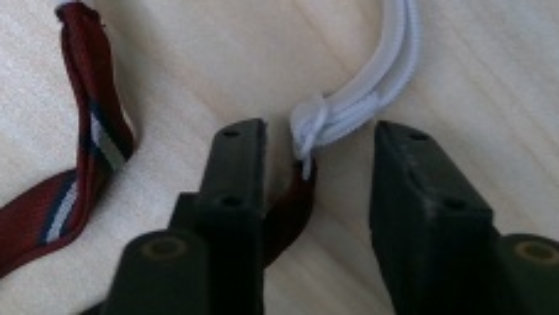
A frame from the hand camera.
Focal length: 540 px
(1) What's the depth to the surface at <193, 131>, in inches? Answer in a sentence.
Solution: Looking through the camera, the surface at <193, 131> is about 4.4 in away.
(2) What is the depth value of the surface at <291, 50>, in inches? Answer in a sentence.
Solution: The surface at <291, 50> appears at a camera distance of 4.3 in.
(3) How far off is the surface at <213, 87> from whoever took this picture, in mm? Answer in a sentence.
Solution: The distance from the camera to the surface at <213, 87> is 109 mm.
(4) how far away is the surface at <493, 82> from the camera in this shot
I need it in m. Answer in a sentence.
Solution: The surface at <493, 82> has a depth from the camera of 0.111 m.
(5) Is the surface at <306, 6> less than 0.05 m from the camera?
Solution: nope
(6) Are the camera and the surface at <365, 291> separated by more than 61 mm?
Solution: yep
